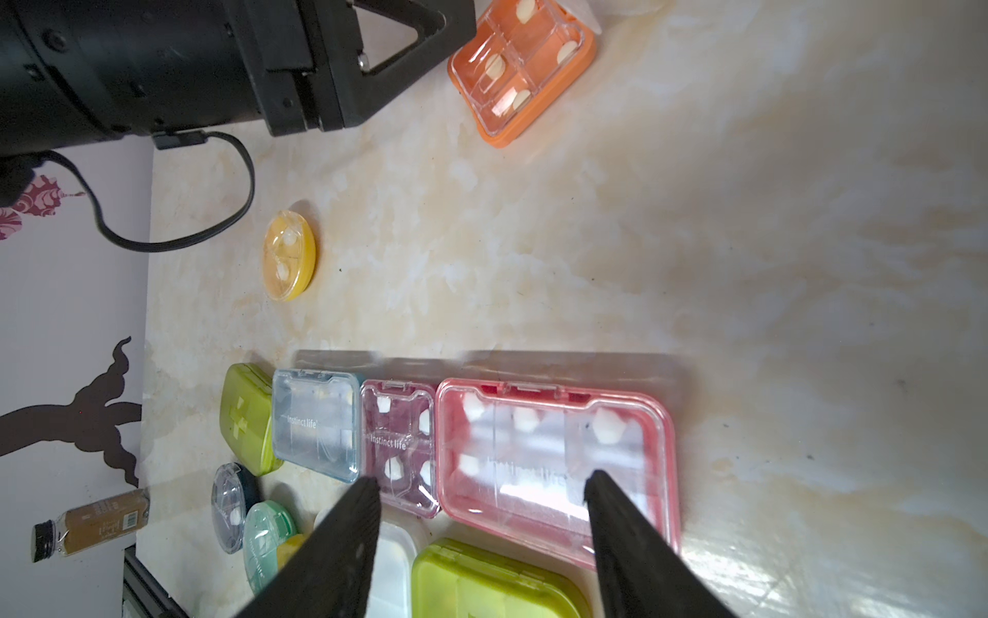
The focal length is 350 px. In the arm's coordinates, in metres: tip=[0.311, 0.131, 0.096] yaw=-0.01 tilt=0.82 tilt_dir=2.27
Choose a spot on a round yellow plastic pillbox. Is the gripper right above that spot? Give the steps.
Round yellow plastic pillbox: pixel (289, 241)
Where the gripper would land: (577, 442)
Error right in the image ≈ -0.257 m
Error up in the image ≈ 0.124 m
Image right, in the arm's axes = (cos(yaw), sin(yaw)) = (cos(-0.01), sin(-0.01)) = (1.000, -0.010)
Image up, in the arm's axes = (-sin(yaw), cos(yaw)) = (0.010, 1.000)
Move = error right × image right + error up × image up = -0.257 × (1.000, -0.010) + 0.124 × (0.010, 1.000) = (-0.256, 0.127) m
New position = tip + move = (0.311, 0.131) + (-0.256, 0.127) = (0.055, 0.258) m
Length of the move = √((-0.256)² + 0.127²) = 0.286 m
Lined up (within 0.02 m)? 0.286 ≥ 0.02, so no
